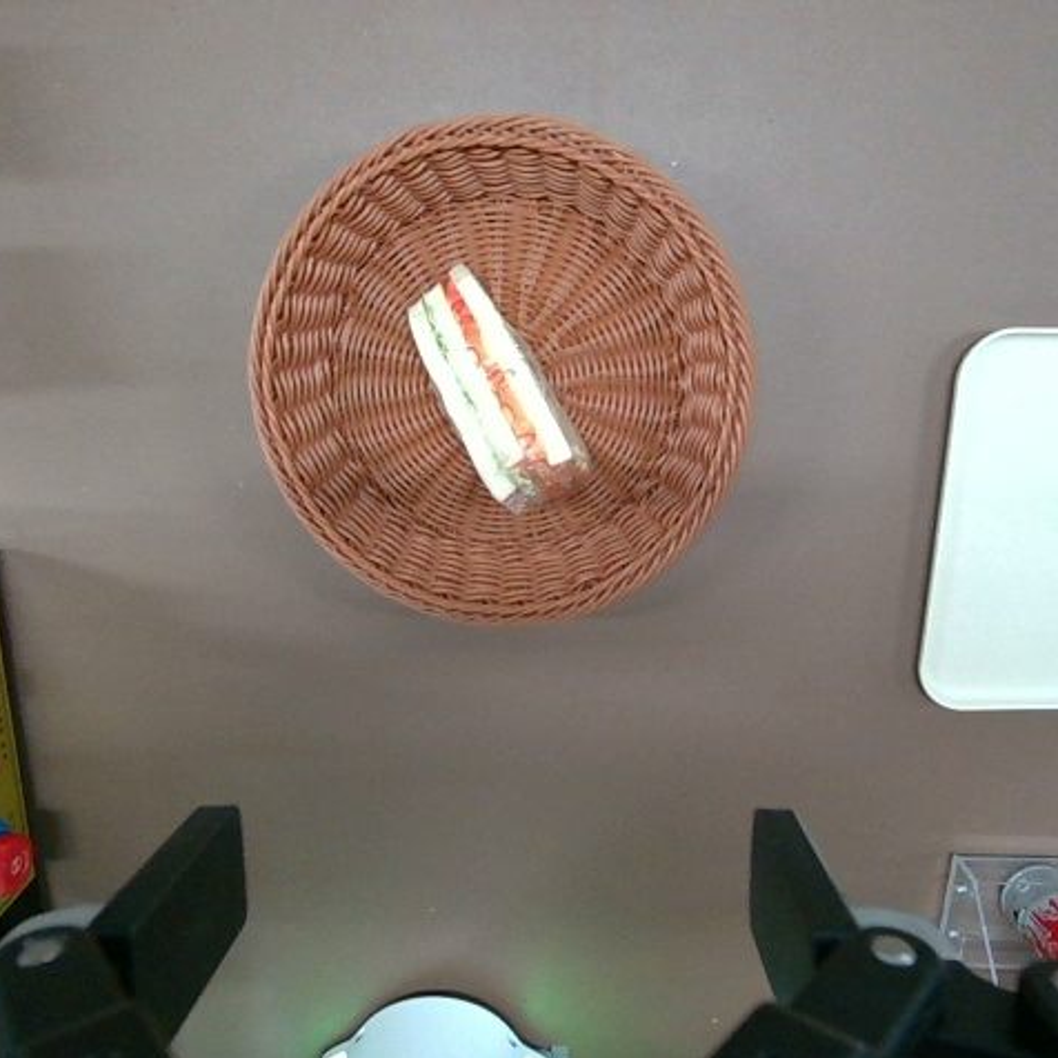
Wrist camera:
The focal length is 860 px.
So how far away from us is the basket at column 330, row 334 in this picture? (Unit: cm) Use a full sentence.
The basket at column 330, row 334 has a depth from the camera of 53.5 centimetres.
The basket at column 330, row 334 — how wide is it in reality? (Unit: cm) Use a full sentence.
The width of the basket at column 330, row 334 is 29.2 centimetres.
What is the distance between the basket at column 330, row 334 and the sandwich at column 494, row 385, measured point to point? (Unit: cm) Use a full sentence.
The real-world distance between the basket at column 330, row 334 and the sandwich at column 494, row 385 is approximately 13.7 centimetres.
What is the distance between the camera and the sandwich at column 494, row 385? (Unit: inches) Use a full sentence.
Relative to the camera, the sandwich at column 494, row 385 sits at a depth of 18.3 inches.
